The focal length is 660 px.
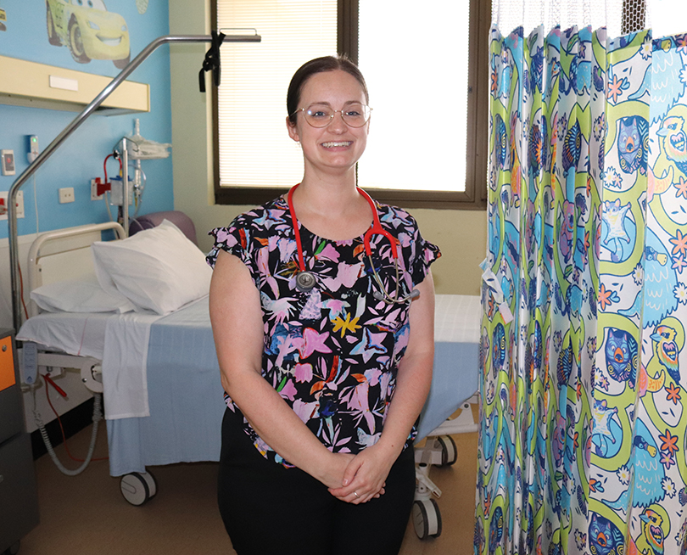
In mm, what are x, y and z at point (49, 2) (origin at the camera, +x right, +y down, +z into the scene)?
(-1309, -1222, 2955)

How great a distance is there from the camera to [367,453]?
128 centimetres

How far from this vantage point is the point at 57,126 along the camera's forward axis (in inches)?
121

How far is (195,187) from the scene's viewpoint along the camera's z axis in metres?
4.27

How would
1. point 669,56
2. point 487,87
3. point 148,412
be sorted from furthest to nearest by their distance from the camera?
point 487,87, point 148,412, point 669,56

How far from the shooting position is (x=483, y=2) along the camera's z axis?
12.8ft

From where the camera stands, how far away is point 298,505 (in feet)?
4.18

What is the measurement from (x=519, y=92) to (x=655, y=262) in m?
0.48

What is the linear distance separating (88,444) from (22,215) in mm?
1106

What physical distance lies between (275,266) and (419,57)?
314 centimetres

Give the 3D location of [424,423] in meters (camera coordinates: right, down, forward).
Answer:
(0.28, 0.51, 2.29)

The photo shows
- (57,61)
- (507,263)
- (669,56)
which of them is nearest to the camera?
(669,56)

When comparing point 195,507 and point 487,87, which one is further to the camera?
point 487,87

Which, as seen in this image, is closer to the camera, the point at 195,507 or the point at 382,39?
the point at 195,507

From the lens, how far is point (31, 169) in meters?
2.45

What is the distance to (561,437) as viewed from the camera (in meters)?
1.49

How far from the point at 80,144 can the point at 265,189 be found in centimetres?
135

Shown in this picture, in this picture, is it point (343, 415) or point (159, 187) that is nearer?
point (343, 415)

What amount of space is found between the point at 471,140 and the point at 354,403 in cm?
307

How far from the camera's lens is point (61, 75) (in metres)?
2.68

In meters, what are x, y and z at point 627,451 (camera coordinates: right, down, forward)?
(0.57, 0.35, 1.34)

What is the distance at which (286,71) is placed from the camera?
421 cm

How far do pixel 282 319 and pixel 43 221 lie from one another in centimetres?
215
